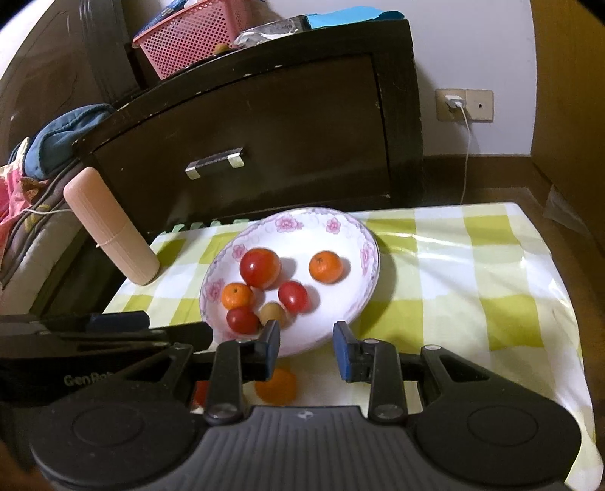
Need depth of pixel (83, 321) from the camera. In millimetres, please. 154
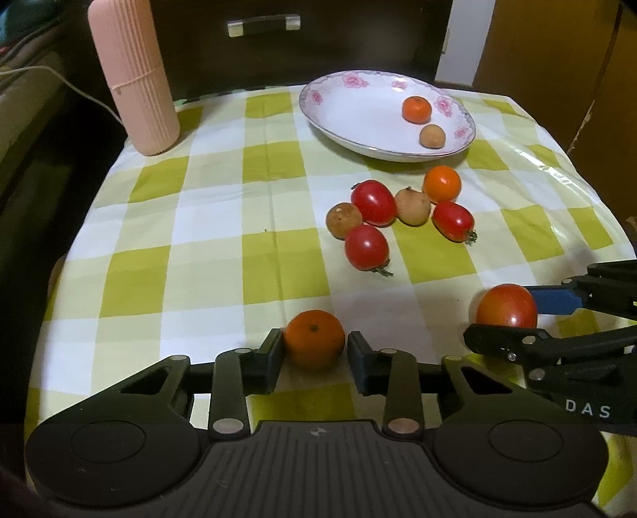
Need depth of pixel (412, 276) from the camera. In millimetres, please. 200
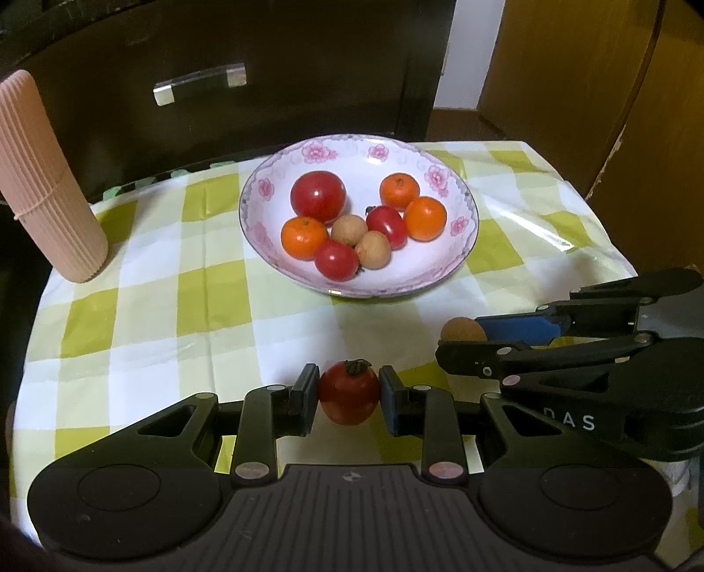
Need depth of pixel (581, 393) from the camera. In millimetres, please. 80
